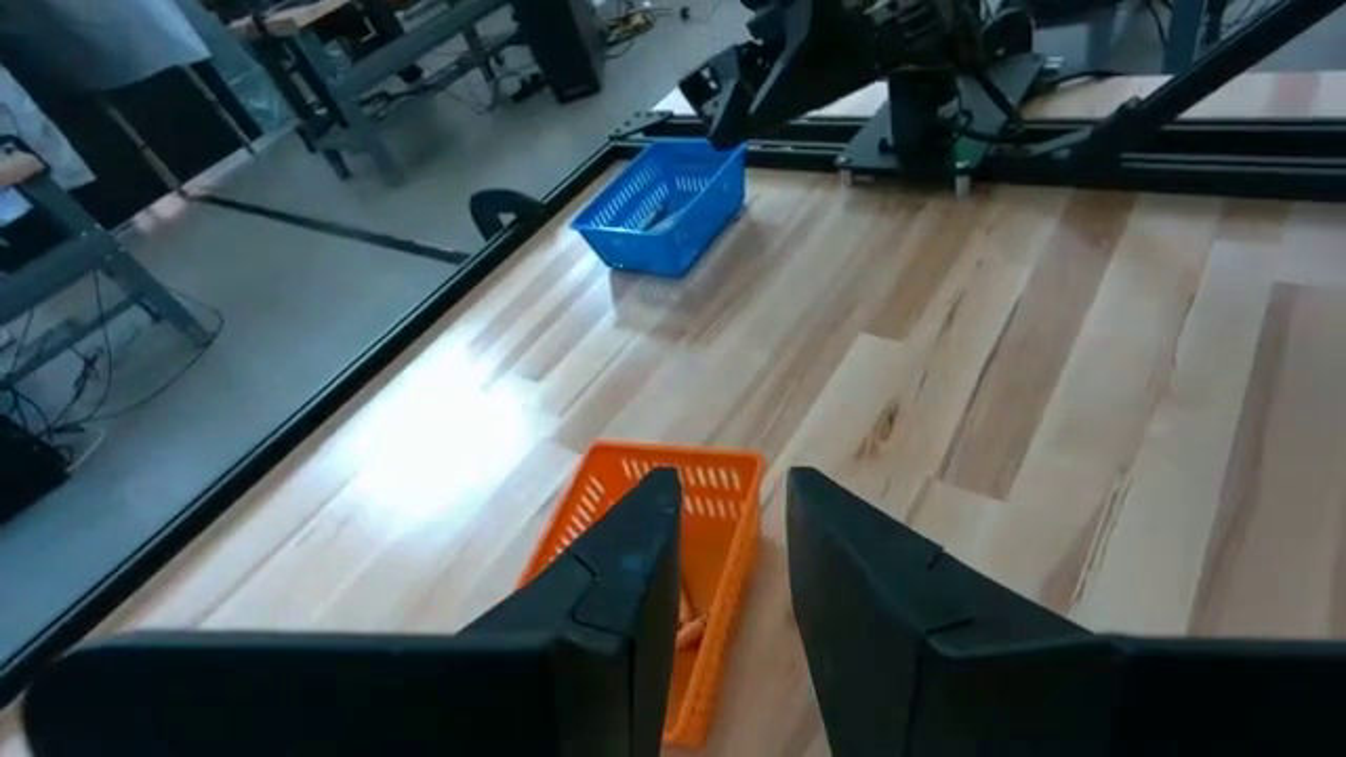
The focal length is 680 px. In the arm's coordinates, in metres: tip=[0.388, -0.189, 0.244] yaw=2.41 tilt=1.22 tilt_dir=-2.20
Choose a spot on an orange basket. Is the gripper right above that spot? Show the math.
Orange basket: at (714, 488)
Where the gripper would land: below the image
Gap right in the image ≈ -0.049 m
Gap up in the image ≈ 0.187 m
Image right, in the arm's axes = (cos(yaw), sin(yaw)) = (cos(2.41), sin(2.41)) = (-0.744, 0.668)
Image up, in the arm's axes = (-sin(yaw), cos(yaw)) = (-0.668, -0.744)
Move = gap right · image right + gap up · image up = -0.049 · (-0.744, 0.668) + 0.187 · (-0.668, -0.744) = (-0.088, -0.172) m
Target = tip + move = (0.388, -0.189) + (-0.088, -0.172) = (0.300, -0.361) m
Distance to move = √((-0.088)² + (-0.172)²) = 0.193 m
Lined up (within 0.02 m)? 0.193 ≥ 0.02, so no
